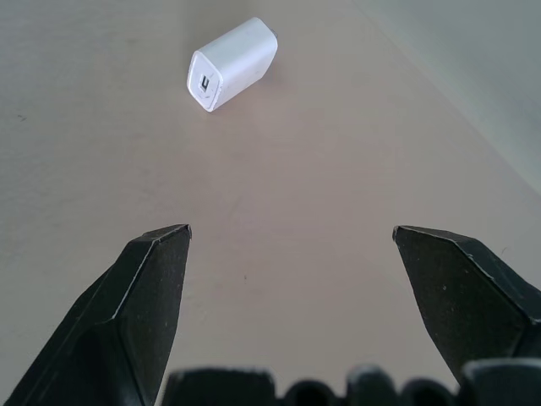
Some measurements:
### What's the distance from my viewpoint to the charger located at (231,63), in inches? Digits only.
6.7

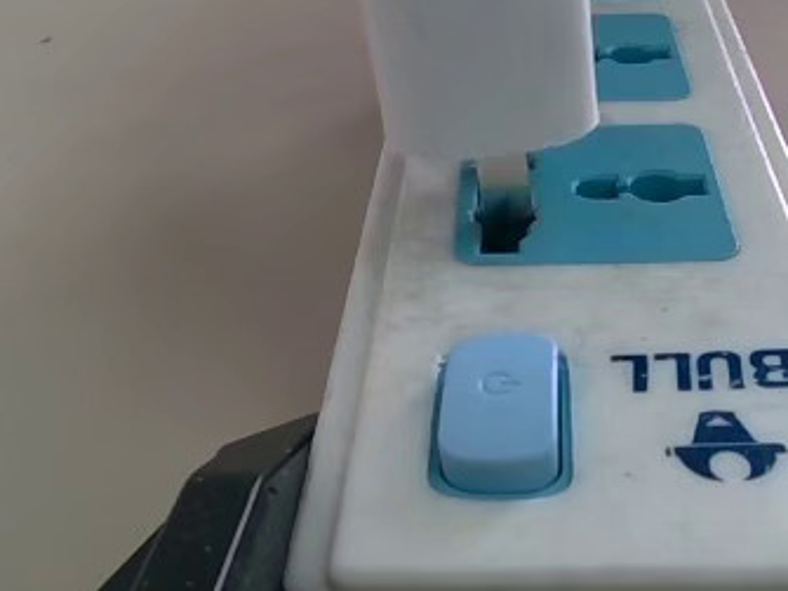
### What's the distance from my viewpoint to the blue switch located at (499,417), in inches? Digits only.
3.3

